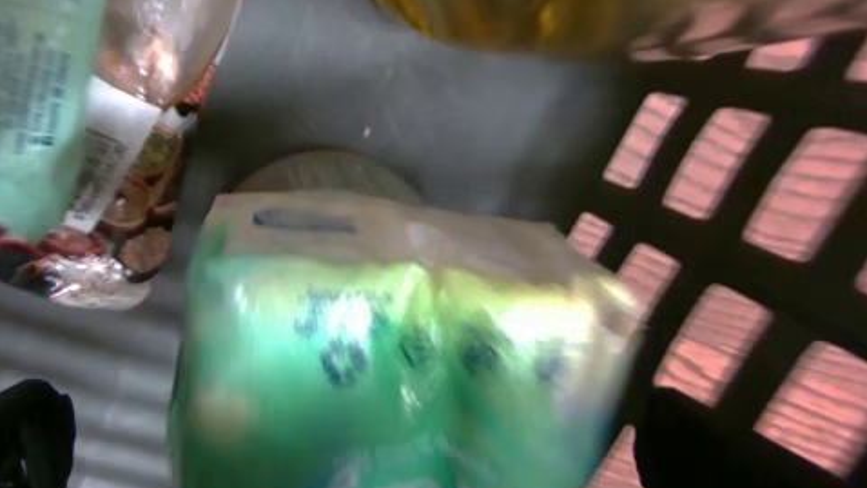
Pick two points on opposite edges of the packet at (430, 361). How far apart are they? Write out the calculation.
Actual span ≈ 5.0 cm
Edges: (180, 361), (630, 361)
Span in pixels = 630 - 180 = 450 px
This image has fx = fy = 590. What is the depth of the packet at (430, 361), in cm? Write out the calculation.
Distance = focal length × actual span / span in pixels = 590 × 5.0 / 450 = 6.6 cm
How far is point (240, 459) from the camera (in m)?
0.064
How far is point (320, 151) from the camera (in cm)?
16.9
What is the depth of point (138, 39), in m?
0.121
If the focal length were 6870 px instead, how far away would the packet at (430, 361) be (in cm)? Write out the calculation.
Distance = focal length × actual span / span in pixels = 6870 × 5.0 / 450 = 76.3 cm
